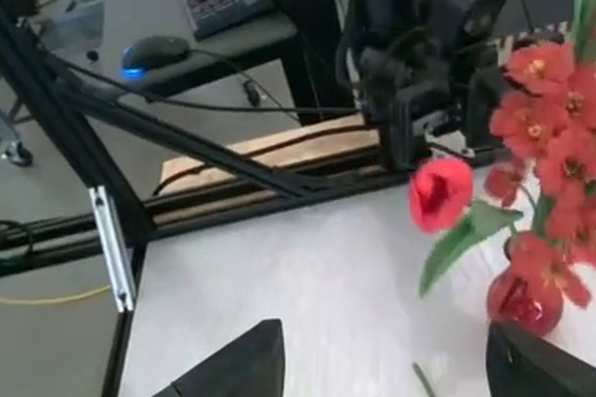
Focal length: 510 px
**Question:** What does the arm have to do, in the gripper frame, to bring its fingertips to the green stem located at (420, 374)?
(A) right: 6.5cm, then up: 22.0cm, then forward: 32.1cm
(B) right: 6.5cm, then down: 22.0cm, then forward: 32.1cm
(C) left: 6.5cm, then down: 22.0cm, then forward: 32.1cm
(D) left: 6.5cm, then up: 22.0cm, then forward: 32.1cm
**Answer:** (B)

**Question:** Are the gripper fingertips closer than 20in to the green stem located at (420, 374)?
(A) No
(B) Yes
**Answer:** (B)

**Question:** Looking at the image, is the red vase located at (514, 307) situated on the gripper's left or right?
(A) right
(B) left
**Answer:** (A)

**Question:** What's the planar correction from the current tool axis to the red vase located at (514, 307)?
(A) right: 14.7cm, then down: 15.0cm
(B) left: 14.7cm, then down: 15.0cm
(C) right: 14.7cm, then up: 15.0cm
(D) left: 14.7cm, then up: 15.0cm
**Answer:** (A)

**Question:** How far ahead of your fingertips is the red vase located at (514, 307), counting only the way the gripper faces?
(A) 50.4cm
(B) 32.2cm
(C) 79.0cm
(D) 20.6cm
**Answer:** (B)

